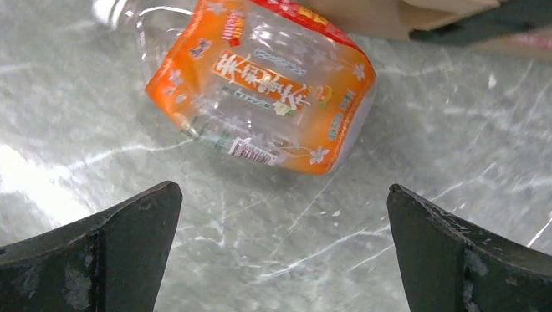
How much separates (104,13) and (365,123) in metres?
0.226

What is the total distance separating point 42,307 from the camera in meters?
0.074

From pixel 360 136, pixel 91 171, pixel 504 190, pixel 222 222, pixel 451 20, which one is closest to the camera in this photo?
pixel 451 20

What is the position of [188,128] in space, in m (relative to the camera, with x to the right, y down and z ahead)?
(-0.059, -0.019, 0.250)

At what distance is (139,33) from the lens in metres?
0.243

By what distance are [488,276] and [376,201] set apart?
0.279 metres

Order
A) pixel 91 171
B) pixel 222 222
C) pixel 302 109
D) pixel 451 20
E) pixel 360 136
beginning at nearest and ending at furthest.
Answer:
pixel 451 20
pixel 302 109
pixel 91 171
pixel 222 222
pixel 360 136

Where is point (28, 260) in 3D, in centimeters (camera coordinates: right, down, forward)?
(-4.8, 2.0, 7.3)

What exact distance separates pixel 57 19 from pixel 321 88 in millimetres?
199

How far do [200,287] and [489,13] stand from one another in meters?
0.280

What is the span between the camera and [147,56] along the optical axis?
24.4 centimetres

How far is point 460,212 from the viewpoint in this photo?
367 millimetres

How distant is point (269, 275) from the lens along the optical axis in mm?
320

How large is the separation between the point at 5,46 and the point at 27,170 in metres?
0.088

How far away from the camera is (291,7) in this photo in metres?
0.257

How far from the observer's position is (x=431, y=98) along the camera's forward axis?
35.0cm

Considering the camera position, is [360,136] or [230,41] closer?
[230,41]

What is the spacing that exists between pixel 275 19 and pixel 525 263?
231 millimetres

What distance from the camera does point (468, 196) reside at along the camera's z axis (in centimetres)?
36.8

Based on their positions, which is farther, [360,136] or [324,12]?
[360,136]

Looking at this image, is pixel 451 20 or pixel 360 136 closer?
pixel 451 20

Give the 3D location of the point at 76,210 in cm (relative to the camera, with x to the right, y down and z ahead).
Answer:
(-14.9, 4.1, 28.0)

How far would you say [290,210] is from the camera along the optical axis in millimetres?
321
